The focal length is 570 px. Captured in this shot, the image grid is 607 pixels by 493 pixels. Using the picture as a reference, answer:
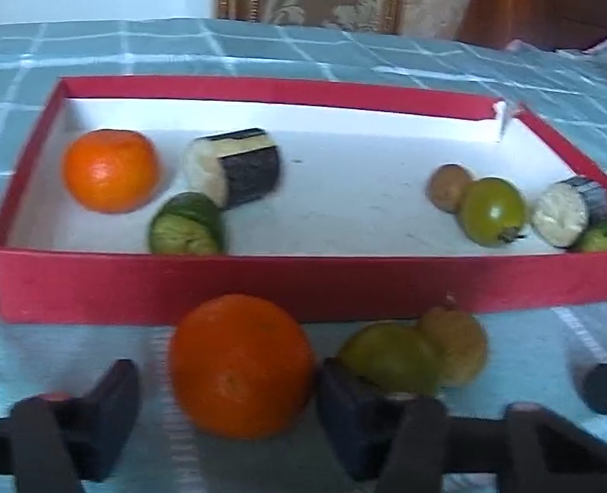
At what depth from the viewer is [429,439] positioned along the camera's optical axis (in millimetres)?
89

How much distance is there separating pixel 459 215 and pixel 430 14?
1007 mm

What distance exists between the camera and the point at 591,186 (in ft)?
0.933

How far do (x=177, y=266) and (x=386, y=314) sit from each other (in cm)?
8.3

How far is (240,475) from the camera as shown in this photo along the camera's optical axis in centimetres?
15.0

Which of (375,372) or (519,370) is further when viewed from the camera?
(519,370)

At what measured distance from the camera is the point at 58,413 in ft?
0.306

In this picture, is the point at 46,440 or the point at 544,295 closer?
the point at 46,440

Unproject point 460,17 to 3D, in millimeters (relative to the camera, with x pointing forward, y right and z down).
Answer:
(1196, 373, -521)

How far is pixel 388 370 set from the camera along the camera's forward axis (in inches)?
6.46

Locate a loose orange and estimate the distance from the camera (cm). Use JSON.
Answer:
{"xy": [242, 365], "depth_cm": 13.5}

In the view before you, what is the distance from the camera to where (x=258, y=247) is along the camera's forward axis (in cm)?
24.6

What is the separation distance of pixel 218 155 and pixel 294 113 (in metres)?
0.122

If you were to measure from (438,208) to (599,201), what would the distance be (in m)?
0.092

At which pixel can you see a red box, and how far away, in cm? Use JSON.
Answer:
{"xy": [322, 278], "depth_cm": 19.4}

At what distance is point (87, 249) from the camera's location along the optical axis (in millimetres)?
225

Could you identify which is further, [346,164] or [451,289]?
[346,164]

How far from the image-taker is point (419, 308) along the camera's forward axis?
217mm

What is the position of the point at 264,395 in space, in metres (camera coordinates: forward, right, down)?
(0.135, -0.009, 0.036)
